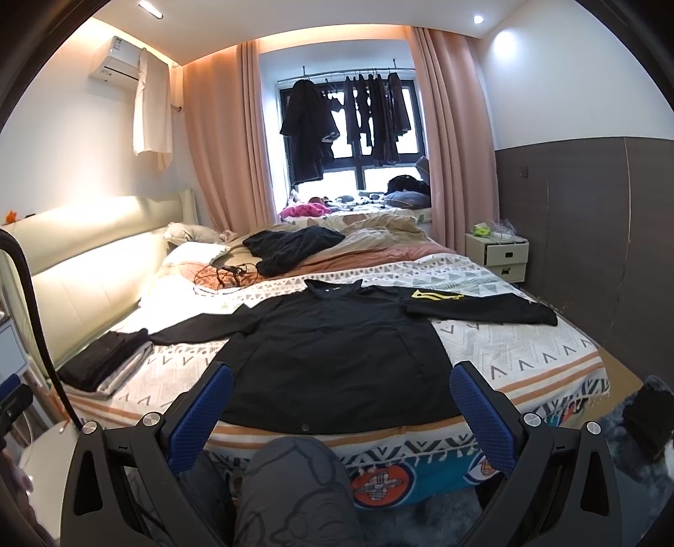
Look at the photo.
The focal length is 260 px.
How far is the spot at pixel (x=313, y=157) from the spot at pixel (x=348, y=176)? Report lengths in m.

0.72 m.

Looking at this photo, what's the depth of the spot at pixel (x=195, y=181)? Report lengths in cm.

178 cm.

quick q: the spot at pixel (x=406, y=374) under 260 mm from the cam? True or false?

False.

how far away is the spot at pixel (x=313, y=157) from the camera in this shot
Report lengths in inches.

82 in.

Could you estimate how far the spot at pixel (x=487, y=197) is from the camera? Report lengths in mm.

1805 mm.

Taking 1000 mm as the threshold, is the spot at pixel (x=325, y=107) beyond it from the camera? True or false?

True.

